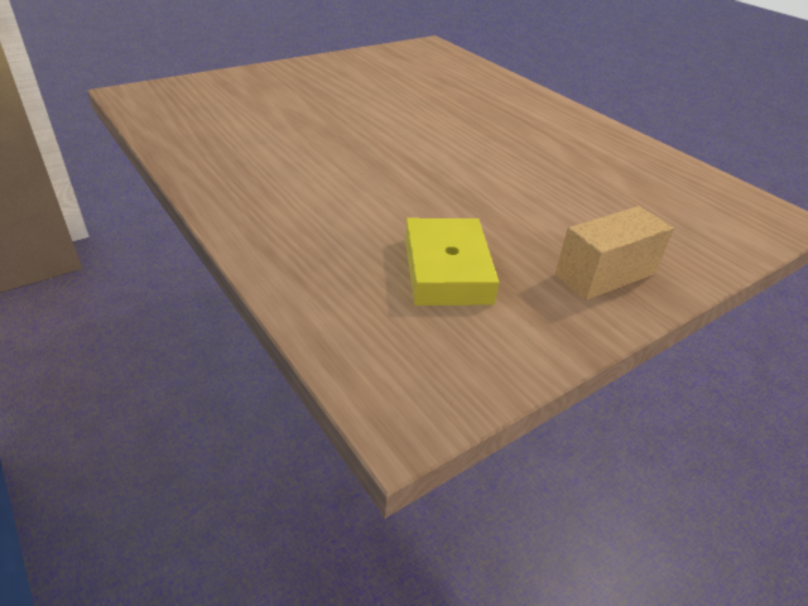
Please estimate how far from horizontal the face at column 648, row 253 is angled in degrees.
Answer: 90 degrees
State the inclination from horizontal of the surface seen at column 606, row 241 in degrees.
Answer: 0 degrees
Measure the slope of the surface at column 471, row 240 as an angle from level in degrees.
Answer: 0 degrees
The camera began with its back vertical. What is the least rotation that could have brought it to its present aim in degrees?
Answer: 40 degrees
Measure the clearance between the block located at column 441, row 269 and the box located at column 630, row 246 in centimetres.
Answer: 6.9cm
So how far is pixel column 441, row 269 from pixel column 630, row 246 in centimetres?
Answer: 17.2cm
